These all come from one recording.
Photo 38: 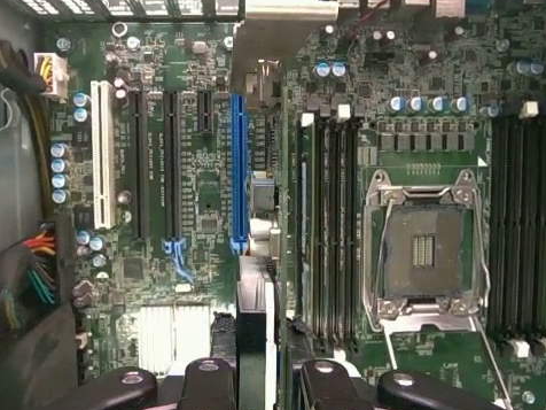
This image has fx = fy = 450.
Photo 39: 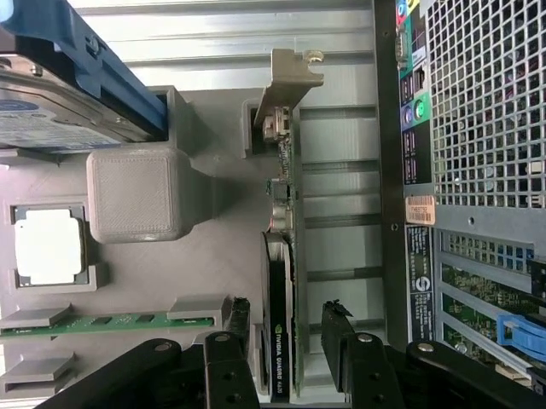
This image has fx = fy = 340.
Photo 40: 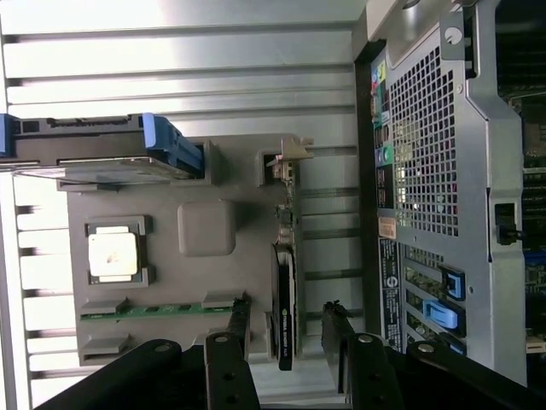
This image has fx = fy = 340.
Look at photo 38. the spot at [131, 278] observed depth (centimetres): 27.6
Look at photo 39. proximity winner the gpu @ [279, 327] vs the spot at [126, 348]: gpu @ [279, 327]
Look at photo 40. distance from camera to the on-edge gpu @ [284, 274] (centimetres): 24.3
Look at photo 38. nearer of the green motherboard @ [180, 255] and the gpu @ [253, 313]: gpu
